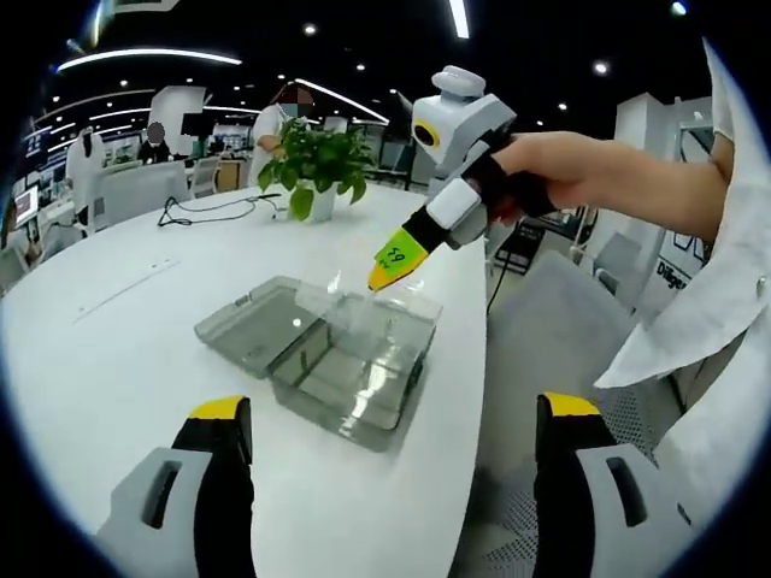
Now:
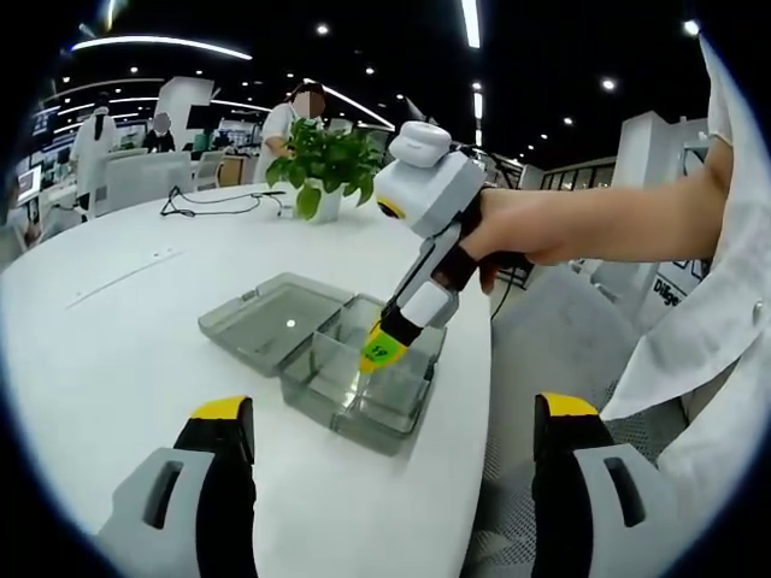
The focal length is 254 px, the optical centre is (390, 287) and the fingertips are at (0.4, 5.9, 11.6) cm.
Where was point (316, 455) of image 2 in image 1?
[309, 454]
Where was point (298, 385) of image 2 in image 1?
[288, 387]
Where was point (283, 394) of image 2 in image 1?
[275, 395]
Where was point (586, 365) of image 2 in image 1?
[581, 351]
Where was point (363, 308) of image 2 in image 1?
[352, 307]
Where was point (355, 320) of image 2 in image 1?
[345, 319]
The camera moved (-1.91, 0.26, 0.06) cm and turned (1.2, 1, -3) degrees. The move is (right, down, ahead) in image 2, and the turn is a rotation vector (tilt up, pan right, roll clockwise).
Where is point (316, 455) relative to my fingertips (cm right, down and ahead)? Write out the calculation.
In image 1: (309, 454)
Lens distortion: too large to triangulate
Depth by eye ≈ 16.4 cm
Right of the camera ≈ -6.0 cm
Down from the camera ≈ 13.4 cm
Offset = (right, down, depth) − fingertips = (-6.0, 13.4, 16.4) − (0.4, 5.9, 11.6) = (-6.4, 7.5, 4.8) cm
If I closed now, would that point be between the fingertips? no
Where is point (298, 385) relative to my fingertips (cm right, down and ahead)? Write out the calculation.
In image 1: (288, 387)
Lens distortion: too large to triangulate
Depth by eye ≈ 17.6 cm
Right of the camera ≈ -7.1 cm
Down from the camera ≈ 7.5 cm
Offset = (right, down, depth) − fingertips = (-7.1, 7.5, 17.6) − (0.4, 5.9, 11.6) = (-7.5, 1.6, 6.0) cm
If I closed now, would that point be between the fingertips? no
